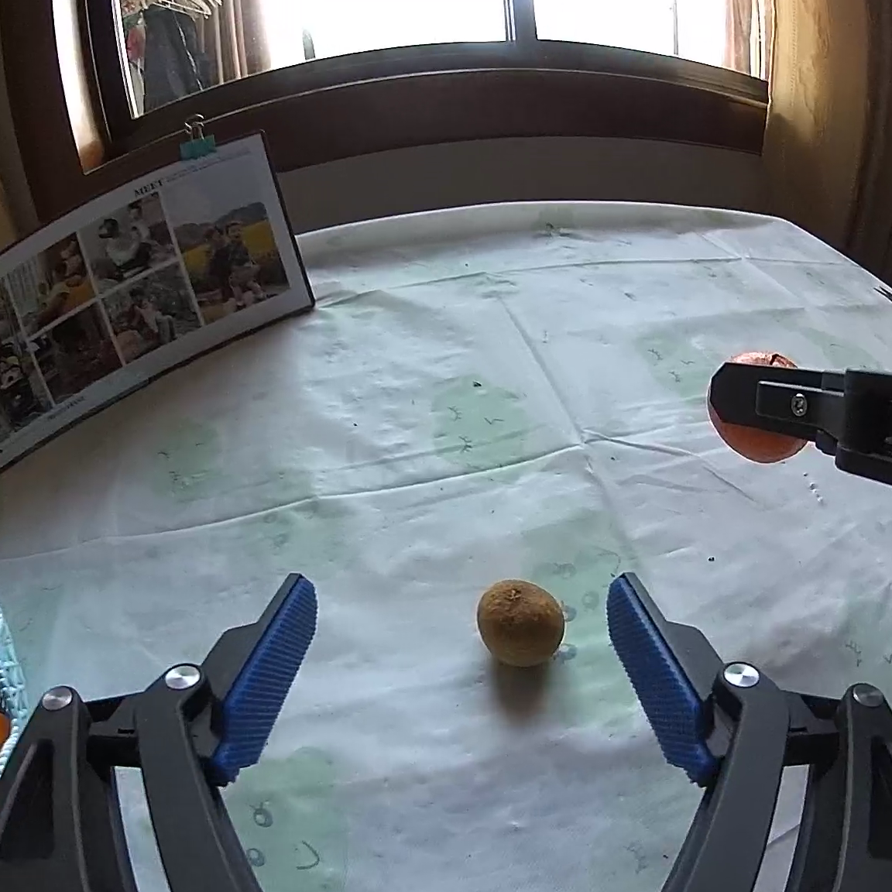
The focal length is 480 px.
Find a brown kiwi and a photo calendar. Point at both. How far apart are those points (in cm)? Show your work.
Brown kiwi: at (519, 620), depth ≈ 13.2 cm
Photo calendar: at (127, 295), depth ≈ 25.4 cm
Difference in the image plane ≈ 29.1 cm
Depth difference = 25.4 - 13.2 = 12.2 cm
Straight-line distance = √(difference in the image plane² + depth difference²) = √(29.1² + 12.2²) = 31.6 cm
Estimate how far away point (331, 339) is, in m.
0.29
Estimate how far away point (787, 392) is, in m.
0.10
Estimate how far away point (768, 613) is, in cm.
14.0
